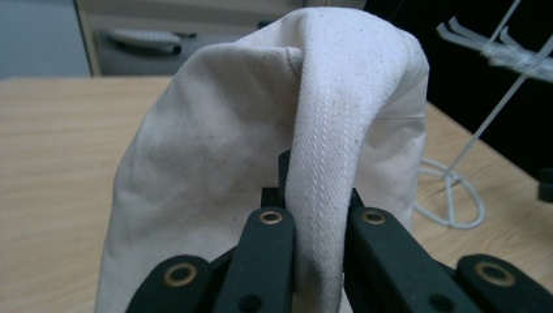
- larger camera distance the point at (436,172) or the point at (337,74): the point at (436,172)
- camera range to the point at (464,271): 6 cm
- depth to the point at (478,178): 47 cm
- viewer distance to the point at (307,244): 8 cm
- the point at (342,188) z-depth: 8 cm
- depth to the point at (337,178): 8 cm
